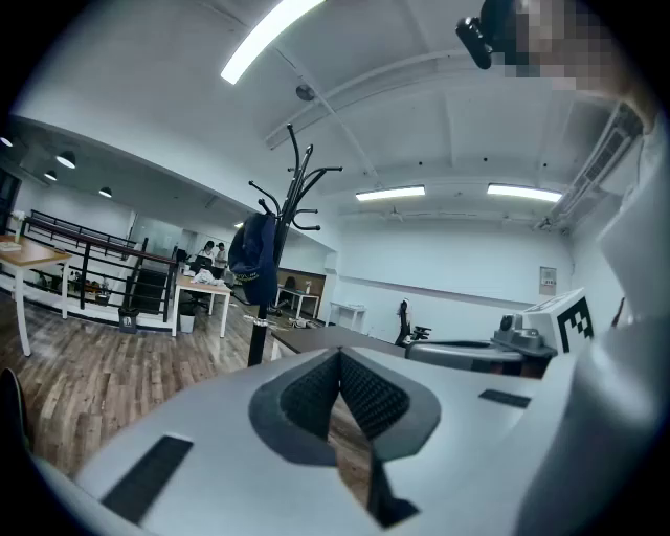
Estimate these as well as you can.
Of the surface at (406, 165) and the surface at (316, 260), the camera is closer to the surface at (406, 165).
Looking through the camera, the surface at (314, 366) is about 0.08 m away.
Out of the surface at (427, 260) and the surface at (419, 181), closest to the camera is the surface at (419, 181).
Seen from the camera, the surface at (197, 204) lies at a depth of 4.24 m.
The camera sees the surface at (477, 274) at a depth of 2.55 m.
